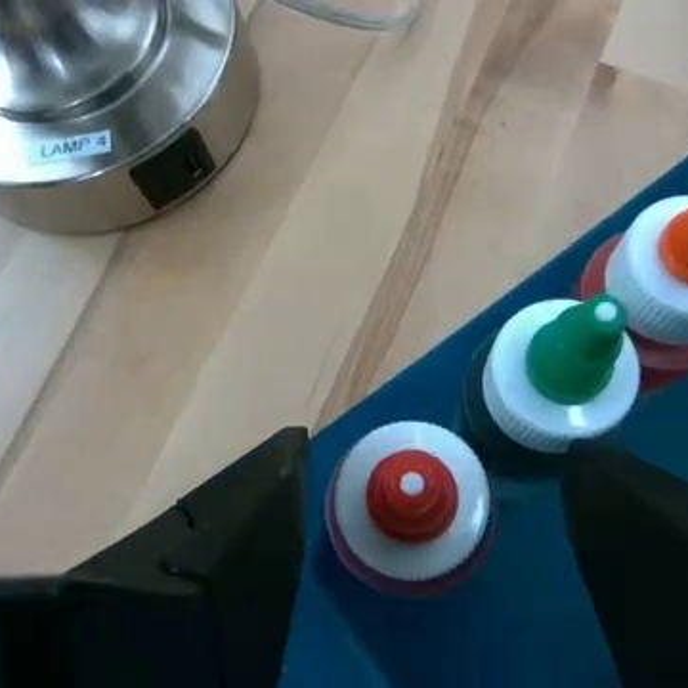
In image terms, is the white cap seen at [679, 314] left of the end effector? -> No.
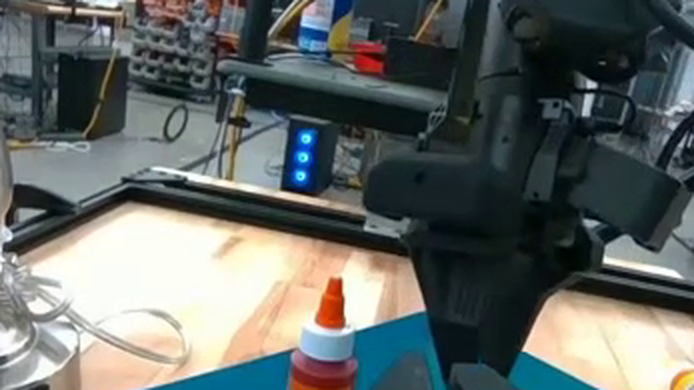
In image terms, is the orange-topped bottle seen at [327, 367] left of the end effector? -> Yes.
